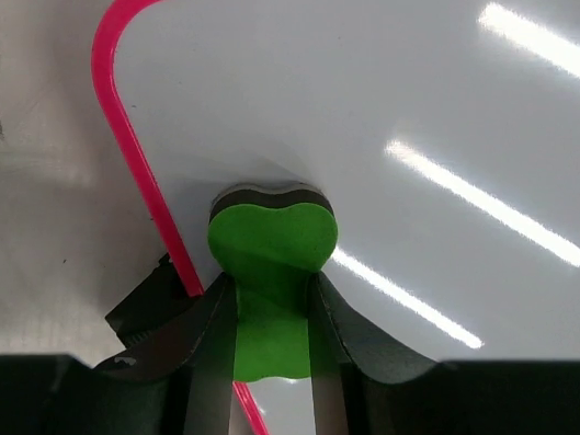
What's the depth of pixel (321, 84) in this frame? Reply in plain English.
The depth of pixel (321, 84) is 125 mm.
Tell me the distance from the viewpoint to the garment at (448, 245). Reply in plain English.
I don't see the garment anywhere in the frame.
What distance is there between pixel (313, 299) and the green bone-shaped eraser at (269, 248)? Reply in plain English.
Pixel (313, 299) and the green bone-shaped eraser at (269, 248) sit about 21 mm from each other.
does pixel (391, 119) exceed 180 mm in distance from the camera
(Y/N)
N.
